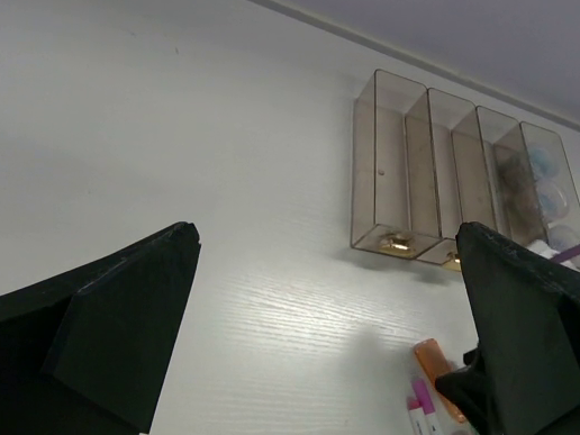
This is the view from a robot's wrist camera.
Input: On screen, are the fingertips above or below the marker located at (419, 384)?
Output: above
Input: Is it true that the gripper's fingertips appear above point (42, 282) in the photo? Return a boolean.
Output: true
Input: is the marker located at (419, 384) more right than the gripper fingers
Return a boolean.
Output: true
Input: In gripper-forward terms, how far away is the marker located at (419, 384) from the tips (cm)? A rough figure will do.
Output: about 4 cm
